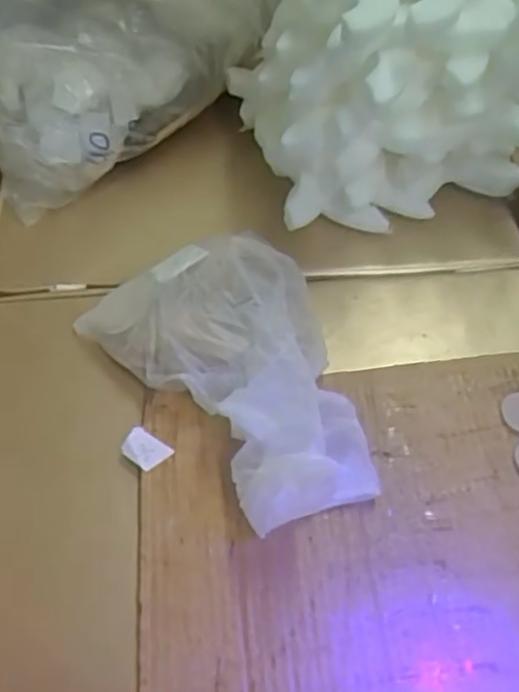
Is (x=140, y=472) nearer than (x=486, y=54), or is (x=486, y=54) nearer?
(x=140, y=472)

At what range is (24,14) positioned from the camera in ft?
1.715

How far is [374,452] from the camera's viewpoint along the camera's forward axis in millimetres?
423

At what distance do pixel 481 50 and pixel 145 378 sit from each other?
12.83 inches

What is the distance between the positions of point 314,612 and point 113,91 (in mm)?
412

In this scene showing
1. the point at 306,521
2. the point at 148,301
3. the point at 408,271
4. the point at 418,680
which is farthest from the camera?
the point at 408,271

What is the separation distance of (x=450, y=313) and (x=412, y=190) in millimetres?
109

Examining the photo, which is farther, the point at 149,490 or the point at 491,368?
the point at 491,368

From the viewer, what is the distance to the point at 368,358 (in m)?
0.468

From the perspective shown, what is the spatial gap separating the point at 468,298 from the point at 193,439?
0.793ft

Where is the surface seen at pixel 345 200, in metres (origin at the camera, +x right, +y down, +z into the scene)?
(0.069, -0.114, 0.529)

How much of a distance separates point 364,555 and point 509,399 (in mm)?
152

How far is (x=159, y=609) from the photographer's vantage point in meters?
0.368

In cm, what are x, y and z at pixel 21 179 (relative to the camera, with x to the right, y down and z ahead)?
(-19.2, -13.4, 55.7)

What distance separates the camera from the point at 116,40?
0.540 metres

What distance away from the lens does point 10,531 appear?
39.9 cm

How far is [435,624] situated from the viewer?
14.25 inches

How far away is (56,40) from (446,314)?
0.367 m

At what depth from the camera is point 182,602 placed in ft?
1.213

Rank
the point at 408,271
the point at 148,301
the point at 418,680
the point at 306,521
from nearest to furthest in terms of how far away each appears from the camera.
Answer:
the point at 418,680, the point at 306,521, the point at 148,301, the point at 408,271

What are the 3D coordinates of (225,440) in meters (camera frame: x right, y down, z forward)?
(-0.021, 0.061, 0.424)

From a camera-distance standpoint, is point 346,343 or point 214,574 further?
point 346,343

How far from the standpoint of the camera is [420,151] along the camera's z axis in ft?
1.657
